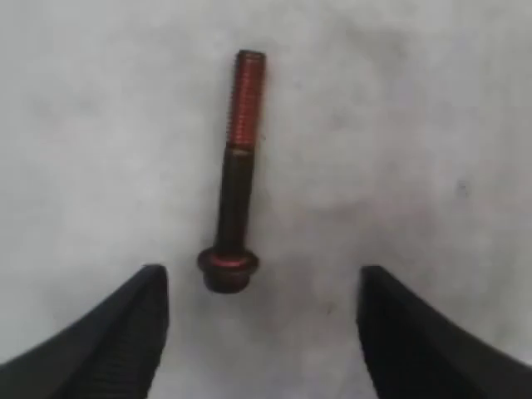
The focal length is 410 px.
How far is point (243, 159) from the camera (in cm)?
12.5
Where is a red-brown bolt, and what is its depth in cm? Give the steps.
Position in the image: (234, 166)
Endpoints: (226, 293), (235, 59)
Apparent size = sqrt((235 - 226)^2 + (293 - 59)^2) = 234 px
Physical size ≈ 7.4 cm
Depth = focal length * physical size / apparent size = 410 * 7.4 / 234 = 13.0 cm
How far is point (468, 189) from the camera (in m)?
0.15
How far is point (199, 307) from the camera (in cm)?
15.2
